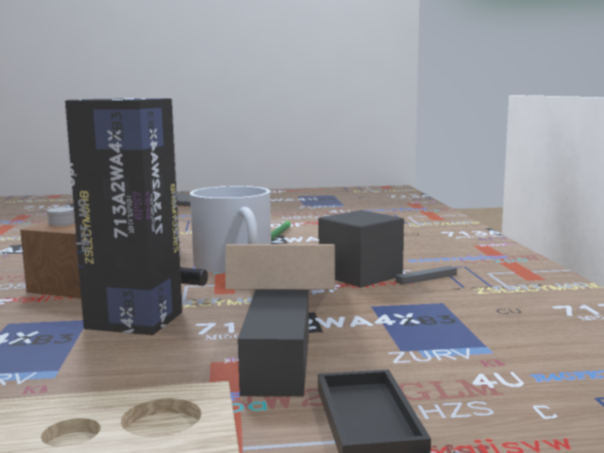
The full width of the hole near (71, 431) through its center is 0.03 meters.
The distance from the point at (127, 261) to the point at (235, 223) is 0.19 meters.
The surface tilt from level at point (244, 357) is 90 degrees.
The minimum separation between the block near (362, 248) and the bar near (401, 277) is 0.01 meters.
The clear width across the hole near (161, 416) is 0.04 meters.
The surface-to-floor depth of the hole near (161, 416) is 0.01 meters.
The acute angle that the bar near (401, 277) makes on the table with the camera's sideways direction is 28 degrees.
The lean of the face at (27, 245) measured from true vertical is 0 degrees.
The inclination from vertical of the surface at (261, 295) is 90 degrees.
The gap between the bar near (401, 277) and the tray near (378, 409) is 0.23 meters.
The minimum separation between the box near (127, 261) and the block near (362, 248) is 0.16 meters.
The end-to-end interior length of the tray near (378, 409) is 0.08 meters.
